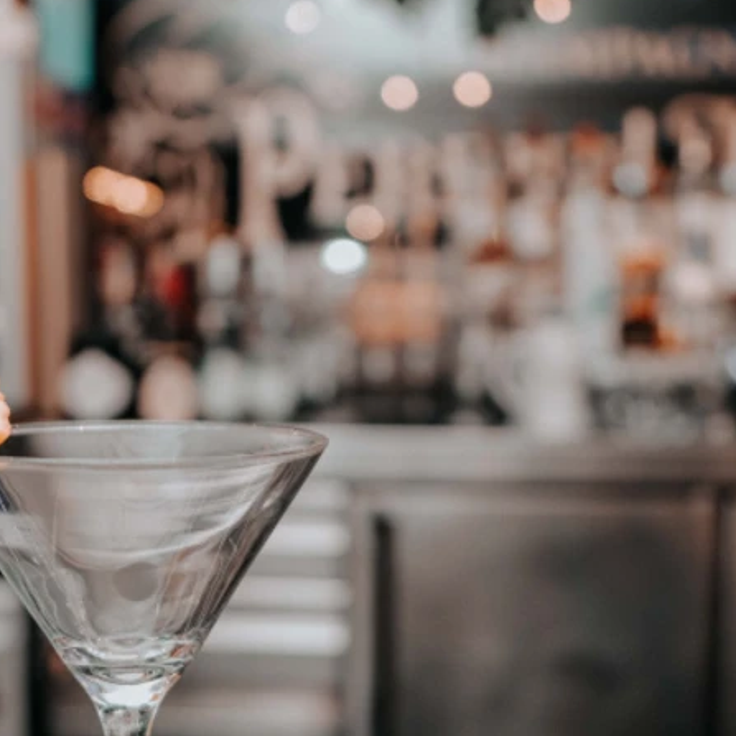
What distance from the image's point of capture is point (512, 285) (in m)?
2.88

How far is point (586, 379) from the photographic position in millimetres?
2666

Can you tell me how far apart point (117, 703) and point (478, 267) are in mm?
2473

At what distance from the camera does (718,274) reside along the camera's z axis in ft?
9.32

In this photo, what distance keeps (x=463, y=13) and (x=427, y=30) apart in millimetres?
98

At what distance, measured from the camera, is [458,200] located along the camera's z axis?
9.58 feet

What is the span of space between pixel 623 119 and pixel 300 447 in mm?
2613

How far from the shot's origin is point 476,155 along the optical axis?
9.57 feet

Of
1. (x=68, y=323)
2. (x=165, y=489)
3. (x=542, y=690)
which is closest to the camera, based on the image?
(x=165, y=489)

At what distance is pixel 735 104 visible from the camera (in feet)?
9.58

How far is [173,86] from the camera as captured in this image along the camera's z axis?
2.94 meters

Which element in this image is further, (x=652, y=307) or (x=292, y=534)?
(x=652, y=307)

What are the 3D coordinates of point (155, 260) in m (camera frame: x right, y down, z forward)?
(-0.55, -0.28, 2.90)

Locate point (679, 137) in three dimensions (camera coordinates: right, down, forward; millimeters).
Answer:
(789, -584, 2917)

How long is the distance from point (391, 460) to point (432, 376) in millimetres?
663

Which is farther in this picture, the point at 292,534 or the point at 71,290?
the point at 71,290

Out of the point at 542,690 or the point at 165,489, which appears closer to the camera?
the point at 165,489

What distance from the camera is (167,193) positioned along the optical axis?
2.95 metres

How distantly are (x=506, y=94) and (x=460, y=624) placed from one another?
140 centimetres

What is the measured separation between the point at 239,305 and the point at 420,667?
1065 mm

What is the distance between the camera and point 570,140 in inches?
115

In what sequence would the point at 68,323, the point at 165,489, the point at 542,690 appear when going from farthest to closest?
the point at 68,323 > the point at 542,690 > the point at 165,489

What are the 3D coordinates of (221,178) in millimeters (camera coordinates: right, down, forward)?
(-384, -495, 2960)
